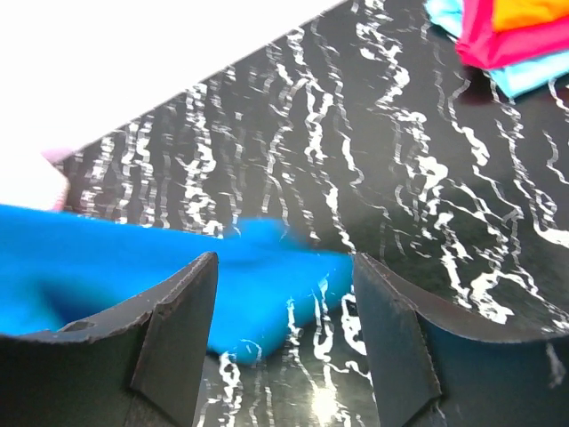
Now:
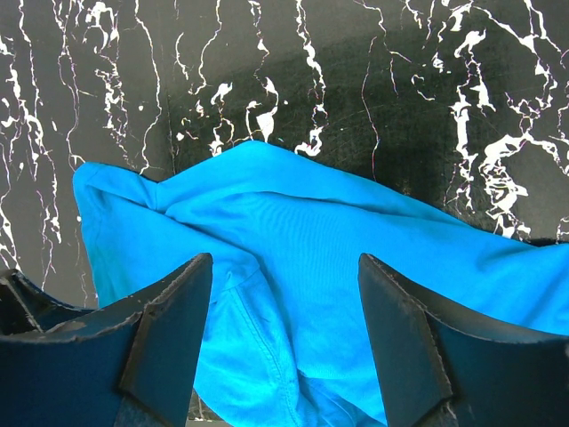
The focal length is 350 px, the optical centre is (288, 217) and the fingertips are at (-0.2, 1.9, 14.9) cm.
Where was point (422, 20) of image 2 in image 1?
[411, 211]
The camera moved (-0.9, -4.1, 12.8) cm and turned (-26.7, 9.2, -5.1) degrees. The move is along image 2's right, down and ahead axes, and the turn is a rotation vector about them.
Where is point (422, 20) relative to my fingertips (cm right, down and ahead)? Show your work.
Same point in image 1: (411, 211)
Lens distortion: small
With the camera's turn undone = (411, 211) rotated by (26.7, -9.2, 5.1) degrees = (368, 48)
Shift in x = 368 - 422 = -54 px
Pixels from centre = 368 - 288 = 80 px
Depth = (focal length * move right - pixels from centre * move ahead) / shift = (350 * (-0.9) - 80 * 12.8) / (-54) = (-315 - 1024) / (-54) = -1339 / (-54) = 24.8 cm
Right of the camera ~ 9.7 cm
Down from the camera ~ -14.1 cm
From the fingertips = (right, down, depth) - fingertips = (9.7, -14.1, 24.8) - (-0.2, 1.9, 14.9) = (9.9, -16.0, 9.9) cm
Between the fingers? no
